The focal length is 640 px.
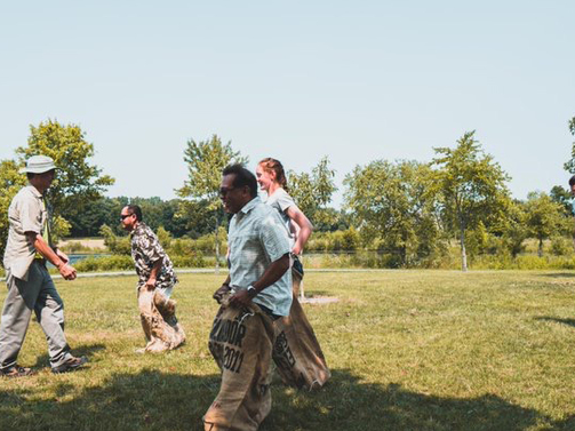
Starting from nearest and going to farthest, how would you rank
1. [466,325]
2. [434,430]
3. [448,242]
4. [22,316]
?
[434,430] < [22,316] < [466,325] < [448,242]

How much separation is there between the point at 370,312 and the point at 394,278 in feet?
51.0

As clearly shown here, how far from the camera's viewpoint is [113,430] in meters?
5.23

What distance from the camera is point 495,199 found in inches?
1576

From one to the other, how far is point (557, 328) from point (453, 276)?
20185 millimetres

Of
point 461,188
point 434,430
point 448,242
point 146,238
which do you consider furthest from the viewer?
point 448,242

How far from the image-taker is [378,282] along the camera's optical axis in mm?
23658

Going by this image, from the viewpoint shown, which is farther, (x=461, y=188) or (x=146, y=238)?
(x=461, y=188)

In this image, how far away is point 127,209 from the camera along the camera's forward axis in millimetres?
8589

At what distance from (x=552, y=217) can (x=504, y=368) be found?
61289 millimetres

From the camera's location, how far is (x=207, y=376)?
707 cm

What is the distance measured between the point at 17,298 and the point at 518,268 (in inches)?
1505

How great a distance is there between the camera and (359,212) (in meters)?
59.2

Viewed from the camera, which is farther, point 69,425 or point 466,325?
point 466,325

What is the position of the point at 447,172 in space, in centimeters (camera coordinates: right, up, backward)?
(970, 266, -3836)

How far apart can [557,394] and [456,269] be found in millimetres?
37678

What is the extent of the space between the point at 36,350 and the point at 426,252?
4534 cm

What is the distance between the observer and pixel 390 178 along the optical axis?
55.6 metres

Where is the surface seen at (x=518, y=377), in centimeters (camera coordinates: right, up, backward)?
(242, -169, -676)

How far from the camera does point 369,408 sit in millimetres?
5709

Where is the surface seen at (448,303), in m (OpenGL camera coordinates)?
(3.64, -1.97, -14.44)

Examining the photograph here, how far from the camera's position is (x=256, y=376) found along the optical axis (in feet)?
16.6

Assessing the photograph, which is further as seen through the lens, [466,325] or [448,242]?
[448,242]
